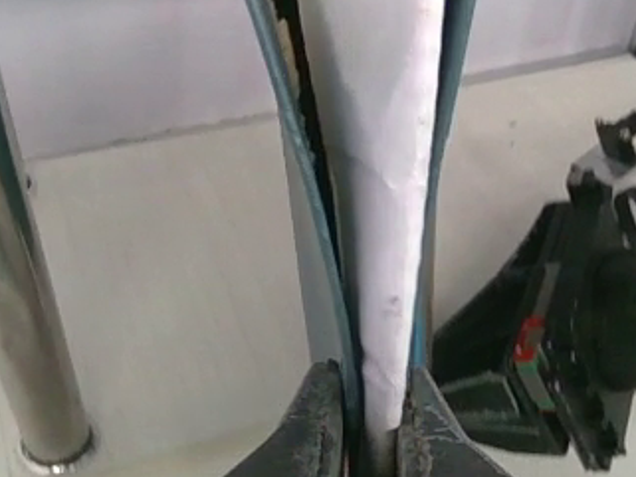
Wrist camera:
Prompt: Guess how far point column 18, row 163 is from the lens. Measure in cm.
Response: The z-distance from the camera to point column 18, row 163 is 22.9 cm.

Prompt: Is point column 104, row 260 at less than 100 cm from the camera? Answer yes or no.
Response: Yes.

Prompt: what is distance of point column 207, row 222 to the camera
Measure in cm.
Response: The range from the camera to point column 207, row 222 is 44.3 cm.

